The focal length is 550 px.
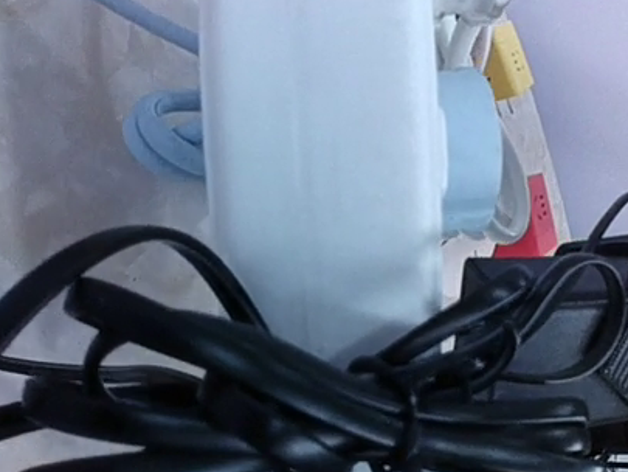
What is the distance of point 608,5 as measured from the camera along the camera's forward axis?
0.594m

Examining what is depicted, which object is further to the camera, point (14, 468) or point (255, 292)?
point (14, 468)

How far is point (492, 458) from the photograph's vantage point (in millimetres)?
62

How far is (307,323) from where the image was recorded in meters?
0.068

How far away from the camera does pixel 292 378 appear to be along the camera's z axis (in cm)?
6.0

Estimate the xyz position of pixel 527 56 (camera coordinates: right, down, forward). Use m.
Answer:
(0.287, -0.246, 0.679)

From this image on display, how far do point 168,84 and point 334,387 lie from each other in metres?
0.194

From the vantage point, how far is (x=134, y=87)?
211 millimetres

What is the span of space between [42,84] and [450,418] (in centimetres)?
18.2

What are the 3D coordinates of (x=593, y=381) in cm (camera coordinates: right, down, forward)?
(5.5, 2.8, 9.6)

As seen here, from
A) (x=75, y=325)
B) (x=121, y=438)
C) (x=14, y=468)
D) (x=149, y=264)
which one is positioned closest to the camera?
(x=121, y=438)

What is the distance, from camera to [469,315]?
2.91 inches

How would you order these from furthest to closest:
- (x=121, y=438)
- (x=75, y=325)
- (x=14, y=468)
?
(x=75, y=325)
(x=14, y=468)
(x=121, y=438)

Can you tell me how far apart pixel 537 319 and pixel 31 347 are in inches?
6.08

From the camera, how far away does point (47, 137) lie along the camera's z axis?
0.589 feet

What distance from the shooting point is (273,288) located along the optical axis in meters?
0.067

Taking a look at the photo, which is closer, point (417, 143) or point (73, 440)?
point (417, 143)

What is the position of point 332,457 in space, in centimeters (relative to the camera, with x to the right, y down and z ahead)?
(0.2, 2.5, 5.9)

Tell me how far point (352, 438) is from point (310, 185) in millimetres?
30

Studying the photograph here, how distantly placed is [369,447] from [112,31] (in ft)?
0.664

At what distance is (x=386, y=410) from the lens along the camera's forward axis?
2.46 inches

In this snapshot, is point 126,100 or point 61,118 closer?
point 61,118

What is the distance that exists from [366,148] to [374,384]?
0.028m
